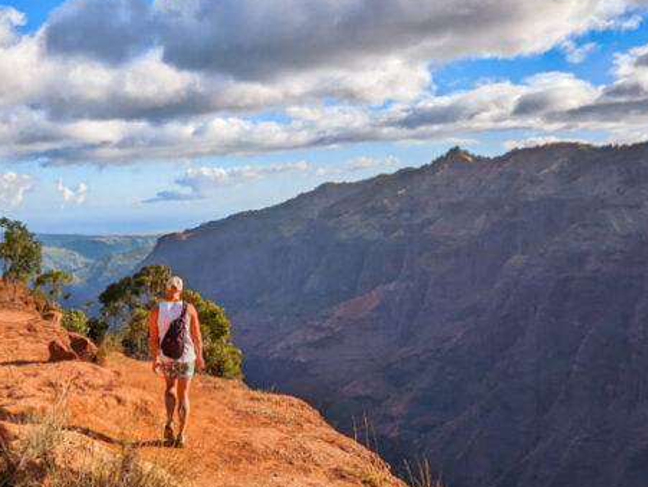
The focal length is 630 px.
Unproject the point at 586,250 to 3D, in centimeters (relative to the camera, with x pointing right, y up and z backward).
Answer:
(2905, -70, -8318)

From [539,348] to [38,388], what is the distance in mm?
72722

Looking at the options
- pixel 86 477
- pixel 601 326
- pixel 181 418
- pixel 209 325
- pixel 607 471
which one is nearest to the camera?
pixel 86 477

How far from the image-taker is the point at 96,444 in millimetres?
5331

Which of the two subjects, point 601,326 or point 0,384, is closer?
point 0,384

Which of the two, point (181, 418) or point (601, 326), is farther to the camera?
point (601, 326)

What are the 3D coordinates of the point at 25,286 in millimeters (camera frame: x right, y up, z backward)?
(-13215, -1957, -25635)

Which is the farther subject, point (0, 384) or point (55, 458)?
point (0, 384)

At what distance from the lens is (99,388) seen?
8978 mm

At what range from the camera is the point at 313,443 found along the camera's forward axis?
9.17m

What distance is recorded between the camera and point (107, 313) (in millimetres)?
23894

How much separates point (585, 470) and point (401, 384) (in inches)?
911

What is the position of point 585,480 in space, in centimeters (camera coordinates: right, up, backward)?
(1961, -1882, -5727)

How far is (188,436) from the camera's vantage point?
27.6 ft

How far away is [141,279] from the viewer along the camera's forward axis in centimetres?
2666

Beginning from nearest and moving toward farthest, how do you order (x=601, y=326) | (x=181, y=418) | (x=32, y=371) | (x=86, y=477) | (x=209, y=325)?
(x=86, y=477), (x=181, y=418), (x=32, y=371), (x=209, y=325), (x=601, y=326)

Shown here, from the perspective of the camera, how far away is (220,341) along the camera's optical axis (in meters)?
25.2

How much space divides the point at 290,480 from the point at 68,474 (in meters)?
3.14

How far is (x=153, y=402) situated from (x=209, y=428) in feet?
4.07

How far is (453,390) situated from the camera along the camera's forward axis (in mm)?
75214

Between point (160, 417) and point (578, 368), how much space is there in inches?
2670

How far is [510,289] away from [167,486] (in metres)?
84.6

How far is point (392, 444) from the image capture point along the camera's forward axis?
6474 cm
